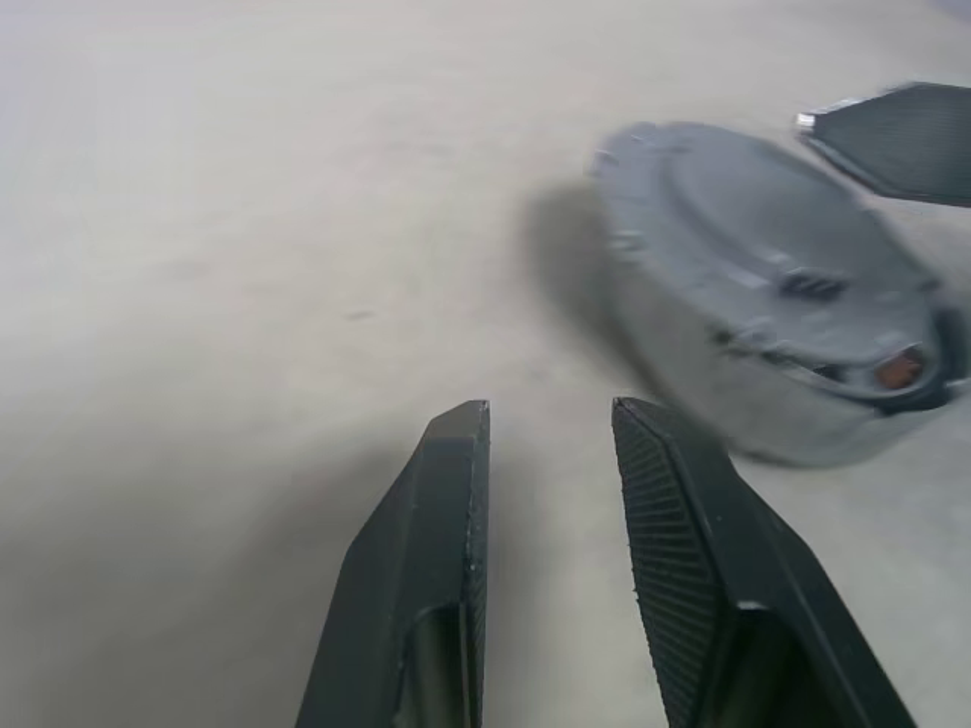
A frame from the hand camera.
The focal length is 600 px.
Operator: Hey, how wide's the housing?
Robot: Around 0.101 m.
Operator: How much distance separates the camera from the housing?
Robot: Around 0.124 m.
